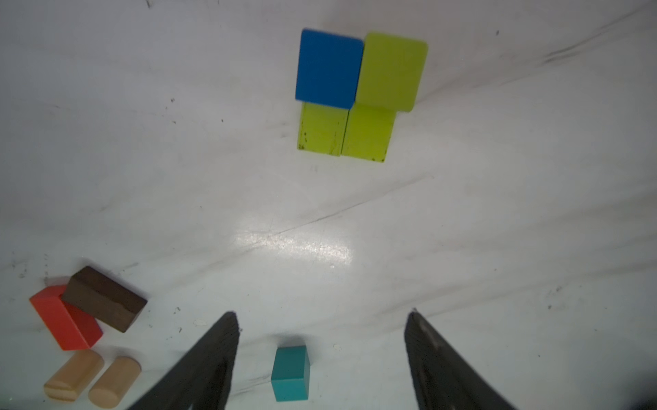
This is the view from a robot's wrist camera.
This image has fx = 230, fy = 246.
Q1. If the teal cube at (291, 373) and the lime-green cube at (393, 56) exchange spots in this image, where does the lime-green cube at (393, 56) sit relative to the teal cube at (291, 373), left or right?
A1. left

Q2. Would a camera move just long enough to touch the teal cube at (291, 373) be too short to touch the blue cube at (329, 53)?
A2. no

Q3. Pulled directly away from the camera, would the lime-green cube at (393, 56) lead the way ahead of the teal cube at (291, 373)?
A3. no

